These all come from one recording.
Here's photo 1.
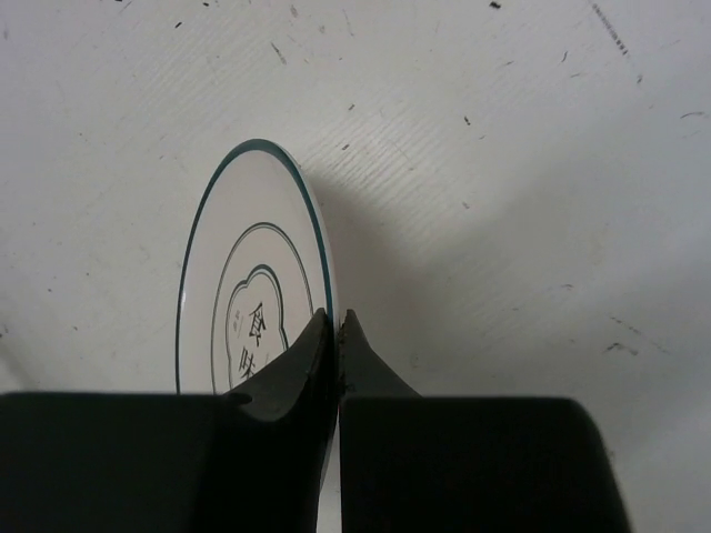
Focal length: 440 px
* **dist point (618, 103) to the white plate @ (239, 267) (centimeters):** 20
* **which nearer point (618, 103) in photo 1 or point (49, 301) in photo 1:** point (618, 103) in photo 1
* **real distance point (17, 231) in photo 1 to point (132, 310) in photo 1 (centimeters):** 11
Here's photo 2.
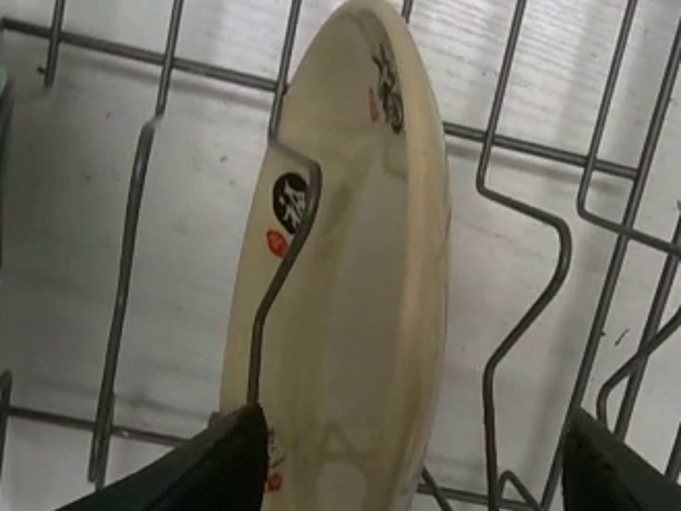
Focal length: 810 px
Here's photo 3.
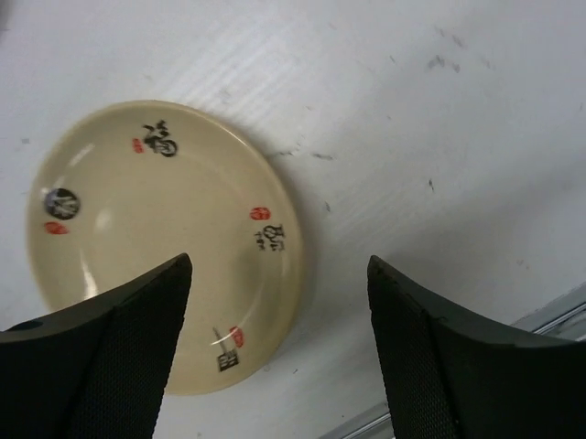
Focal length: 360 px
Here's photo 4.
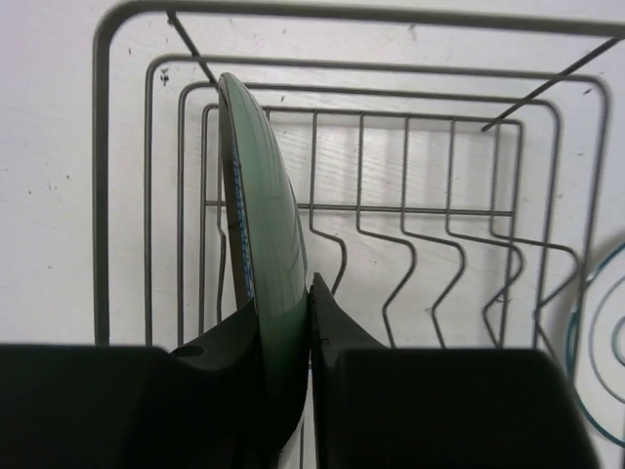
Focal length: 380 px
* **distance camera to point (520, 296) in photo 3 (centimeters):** 18
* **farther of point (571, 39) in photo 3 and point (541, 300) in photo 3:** point (541, 300) in photo 3
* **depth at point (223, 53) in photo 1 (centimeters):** 26
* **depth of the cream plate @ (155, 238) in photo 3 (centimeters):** 19
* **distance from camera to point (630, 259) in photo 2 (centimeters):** 26
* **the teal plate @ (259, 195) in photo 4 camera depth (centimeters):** 11
